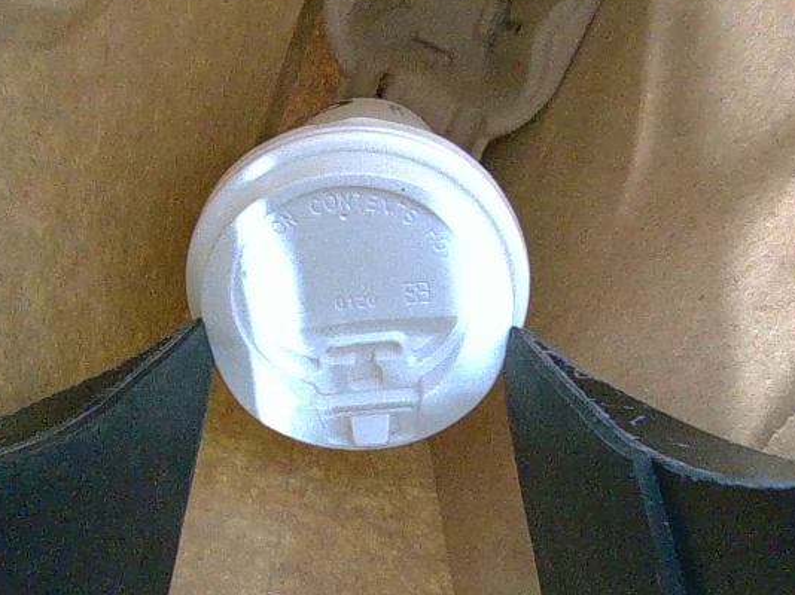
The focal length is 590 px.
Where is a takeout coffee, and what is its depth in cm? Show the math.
Position in the image: (358, 301)
Opposite edges: (283, 134), (438, 430)
Apparent size = √((438 − 283)² + (430 − 134)²) = 334 px
True size ≈ 8.4 cm
Distance from the camera = focal length × true size / apparent size = 590 × 8.4 / 334 = 14.8 cm
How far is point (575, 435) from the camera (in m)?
0.093
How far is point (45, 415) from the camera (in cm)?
8.5
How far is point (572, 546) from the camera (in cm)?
9.4
